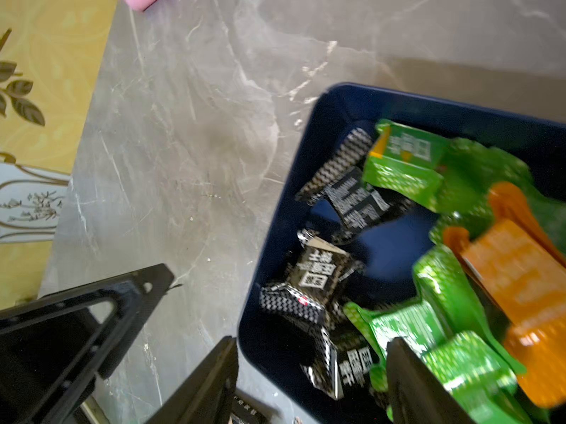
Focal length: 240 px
<question>Depth to the surface at (486, 310), please. Give it in cm.</question>
<answer>11.6 cm</answer>
<question>Tell me the distance from the viewpoint to the surface at (412, 198). Give it in cm.</question>
<answer>14.9 cm</answer>
<question>I want to know how far the surface at (402, 24) is from the camera. Give it in cm.</question>
<answer>18.2 cm</answer>
<question>Tell me the distance from the viewpoint to the surface at (390, 259). Give it in cm.</question>
<answer>17.4 cm</answer>
<question>Is the surface at (467, 354) less than 30 cm away from where the picture was taken? Return a boolean.</question>
<answer>True</answer>
<question>Which one's further back, the surface at (177, 292) or the surface at (267, 109)?</question>
<answer>The surface at (177, 292)</answer>
